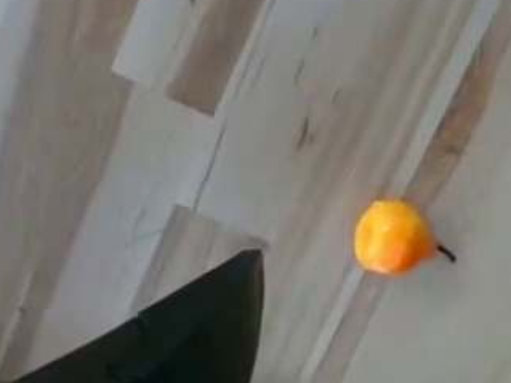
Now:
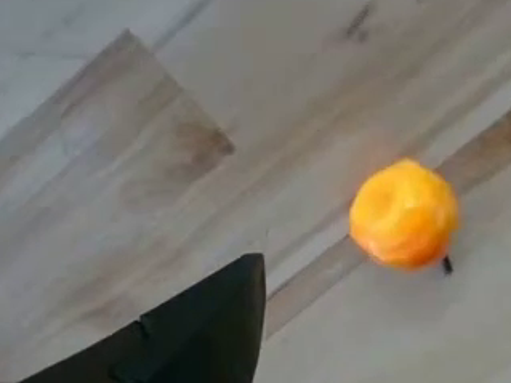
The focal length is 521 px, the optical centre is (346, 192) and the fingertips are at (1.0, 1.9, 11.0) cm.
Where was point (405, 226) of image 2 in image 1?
[387, 243]
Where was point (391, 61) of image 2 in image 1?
[337, 144]
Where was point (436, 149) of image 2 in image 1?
[398, 182]
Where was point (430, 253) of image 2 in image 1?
[412, 254]
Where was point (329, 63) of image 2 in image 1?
[298, 166]
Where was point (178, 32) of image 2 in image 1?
[203, 190]
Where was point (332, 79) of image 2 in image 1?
[306, 173]
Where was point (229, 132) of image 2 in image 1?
[261, 234]
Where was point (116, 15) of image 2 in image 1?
[166, 198]
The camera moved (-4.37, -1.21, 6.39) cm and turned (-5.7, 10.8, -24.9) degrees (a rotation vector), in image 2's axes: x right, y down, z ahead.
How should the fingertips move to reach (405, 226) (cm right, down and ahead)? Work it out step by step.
In image 1: (387, 243)
Lens distortion: small
Without the rotation = (387, 243) rotated by (5.7, -10.8, 24.9) degrees = (277, 184)
Parallax in x = 277 − 405 = -128 px
Pixels from centre = 277 − 346 = -69 px
Depth = (focal length × move right − pixels from centre × move ahead) / parallax = (521 × (-4.37) − (-69) × 6.39) / (-128) = (-2276.77 − (-440.91)) / (-128) = -1835.86 / (-128) = 14.3 cm
Right of the camera = (x − centre x) × depth / focal length = (405 − 346) × 14.3 / 521 = 1.6 cm
Down from the camera = (y − centre y) × depth / focal length = (226 − 192) × 14.3 / 521 = 0.9 cm
Offset = (right, down, depth) − fingertips = (1.6, 0.9, 14.3) − (1.0, 1.9, 11.0) = (0.6, -1.0, 3.3) cm
Would the fingertips close on that exact spot? no
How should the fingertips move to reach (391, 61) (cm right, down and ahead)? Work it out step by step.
In image 1: (337, 144)
Lens distortion: small
Without the rotation = (337, 144) rotated by (5.7, -10.8, 24.9) degrees = (273, 70)
Parallax in x = 273 − 391 = -118 px
Pixels from centre = 273 − 346 = -73 px
Depth = (focal length × move right − pixels from centre × move ahead) / parallax = (521 × (-4.37) − (-73) × 6.39) / (-118) = (-2276.77 − (-466.47)) / (-118) = -1810.3 / (-118) = 15.3 cm
Right of the camera = (x − centre x) × depth / focal length = (391 − 346) × 15.3 / 521 = 1.3 cm
Down from the camera = (y − centre y) × depth / focal length = (61 − 192) × 15.3 / 521 = -3.8 cm
Offset = (right, down, depth) − fingertips = (1.3, -3.8, 15.3) − (1.0, 1.9, 11.0) = (0.3, -5.7, 4.3) cm
Would the fingertips close on that exact spot? no
